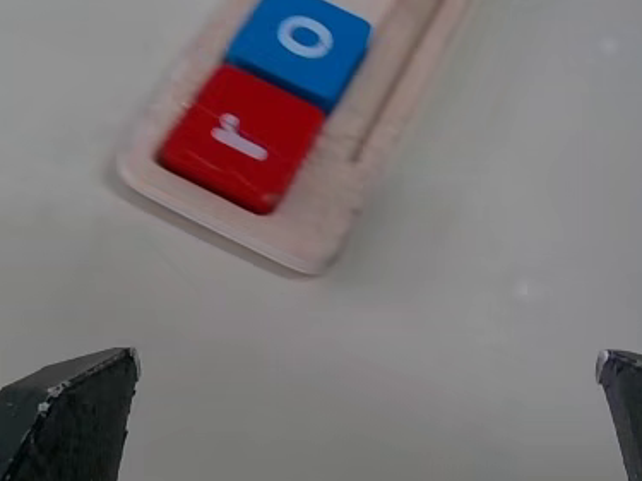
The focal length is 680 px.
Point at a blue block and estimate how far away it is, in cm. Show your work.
Location: (302, 43)
Endpoints: (251, 18), (355, 70)
Size in pixels = sqrt((355 - 251)**2 + (70 - 18)**2) = 116 px
True size ~ 3.1 cm
Depth = focal length * true size / size in pixels = 680 * 3.1 / 116 = 18.2 cm
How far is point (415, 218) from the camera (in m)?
0.17
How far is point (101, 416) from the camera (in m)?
0.09
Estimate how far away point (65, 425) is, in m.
0.07
